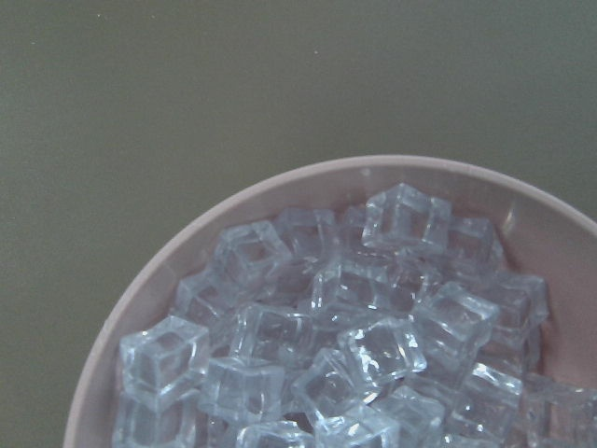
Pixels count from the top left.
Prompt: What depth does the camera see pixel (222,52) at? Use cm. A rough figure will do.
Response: The camera is 25 cm from pixel (222,52).

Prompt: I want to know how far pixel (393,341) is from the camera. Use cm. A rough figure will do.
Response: Around 16 cm.

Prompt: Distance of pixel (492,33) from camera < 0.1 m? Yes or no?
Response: no

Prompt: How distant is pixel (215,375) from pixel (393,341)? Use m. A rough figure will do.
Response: Roughly 0.07 m.

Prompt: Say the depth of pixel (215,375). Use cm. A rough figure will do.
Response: The camera is 16 cm from pixel (215,375).

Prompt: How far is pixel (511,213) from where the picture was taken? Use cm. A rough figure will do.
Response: Around 17 cm.

